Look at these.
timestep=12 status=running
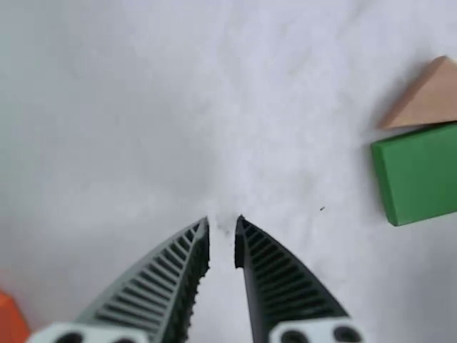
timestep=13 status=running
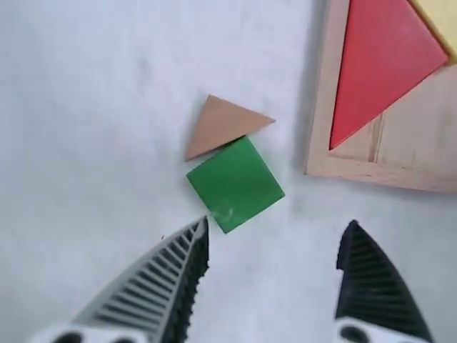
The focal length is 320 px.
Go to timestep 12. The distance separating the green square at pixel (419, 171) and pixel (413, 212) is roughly 1.6cm.
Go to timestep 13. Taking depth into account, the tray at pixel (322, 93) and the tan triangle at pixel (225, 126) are 4.7cm apart.
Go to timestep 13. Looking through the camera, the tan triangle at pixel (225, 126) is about 15.0cm away.
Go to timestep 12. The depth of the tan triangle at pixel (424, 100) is 11.7cm.
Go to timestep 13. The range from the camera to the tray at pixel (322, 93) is 14.7cm.
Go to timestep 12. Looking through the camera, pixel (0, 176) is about 14.4cm away.
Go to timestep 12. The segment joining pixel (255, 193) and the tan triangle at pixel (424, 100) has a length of 7.2cm.
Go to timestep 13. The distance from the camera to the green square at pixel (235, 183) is 15.2cm.
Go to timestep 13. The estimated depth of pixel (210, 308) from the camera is 16.6cm.
